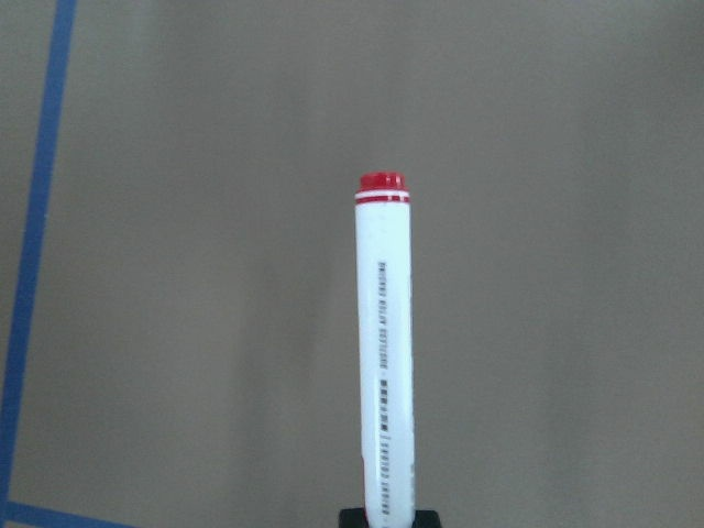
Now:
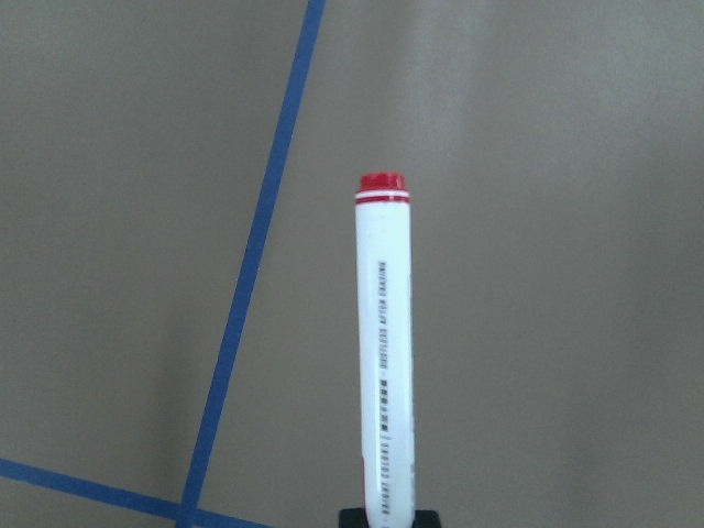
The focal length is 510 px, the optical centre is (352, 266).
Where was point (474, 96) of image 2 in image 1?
out of view
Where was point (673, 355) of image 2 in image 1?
[522, 257]
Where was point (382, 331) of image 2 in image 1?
moved
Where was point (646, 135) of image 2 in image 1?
out of view
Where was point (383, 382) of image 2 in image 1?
moved
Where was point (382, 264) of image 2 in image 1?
moved
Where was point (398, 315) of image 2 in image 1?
moved
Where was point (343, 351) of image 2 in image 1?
[88, 298]
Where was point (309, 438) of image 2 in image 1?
[57, 414]
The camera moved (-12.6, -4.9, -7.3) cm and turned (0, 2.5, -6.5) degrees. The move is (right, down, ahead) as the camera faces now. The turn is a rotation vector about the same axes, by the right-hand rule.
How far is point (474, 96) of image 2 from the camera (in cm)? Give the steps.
In image 1: out of view, so can't triangulate
Depth ≈ 30.3 cm
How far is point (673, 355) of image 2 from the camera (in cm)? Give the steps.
In image 1: (522, 257)
Lens distortion: small
With the camera's turn undone = (522, 257) rotated by (0, -2.5, 6.5) degrees = (498, 275)
Parallax in x = 498 - 673 = -175 px
Pixels from centre = 498 - 352 = 146 px
Depth = (focal length × move right - pixels from centre × move ahead) / parallax = (510 × (-12.6) - 146 × (-7.3)) / (-175) = (-6426 - (-1065.8)) / (-175) = -5360.2 / (-175) = 30.6 cm
